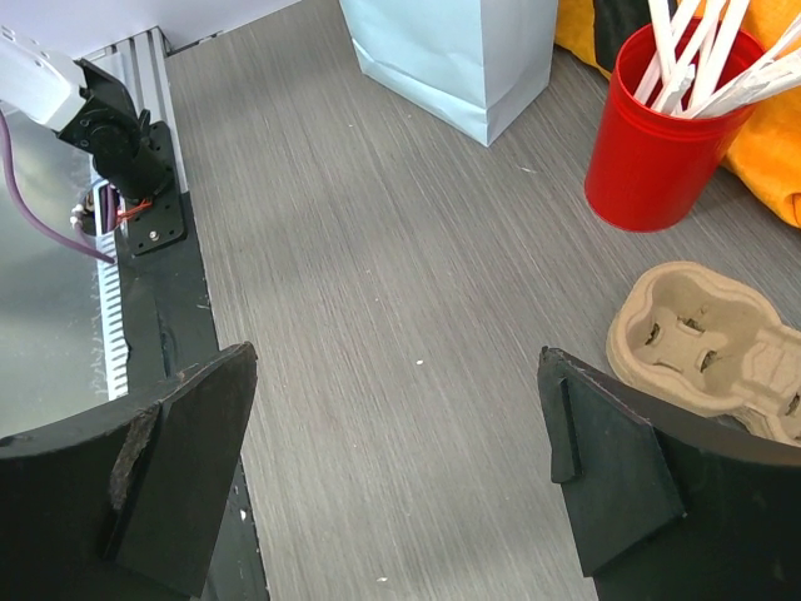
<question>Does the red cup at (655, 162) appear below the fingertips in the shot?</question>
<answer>no</answer>
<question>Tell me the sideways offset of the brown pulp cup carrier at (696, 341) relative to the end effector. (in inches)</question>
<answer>9.7 in to the right</answer>
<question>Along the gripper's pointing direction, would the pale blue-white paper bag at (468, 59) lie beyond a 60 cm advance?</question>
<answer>no</answer>
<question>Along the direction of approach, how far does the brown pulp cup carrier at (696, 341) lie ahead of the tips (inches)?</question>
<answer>6.0 in</answer>
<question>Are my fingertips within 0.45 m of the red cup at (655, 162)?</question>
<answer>yes</answer>
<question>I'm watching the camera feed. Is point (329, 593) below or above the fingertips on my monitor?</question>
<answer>below</answer>
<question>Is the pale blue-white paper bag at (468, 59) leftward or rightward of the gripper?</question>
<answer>right</answer>
